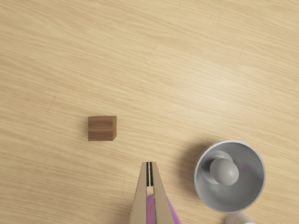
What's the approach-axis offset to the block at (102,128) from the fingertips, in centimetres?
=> 6.3 cm.
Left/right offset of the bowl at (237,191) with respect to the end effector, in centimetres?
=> Right by 15.5 cm.
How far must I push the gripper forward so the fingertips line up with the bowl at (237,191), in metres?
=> 0.060 m.
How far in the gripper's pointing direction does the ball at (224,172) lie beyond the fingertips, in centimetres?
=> 4.6 cm.
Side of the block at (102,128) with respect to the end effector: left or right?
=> Left.
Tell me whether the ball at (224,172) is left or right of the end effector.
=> Right.
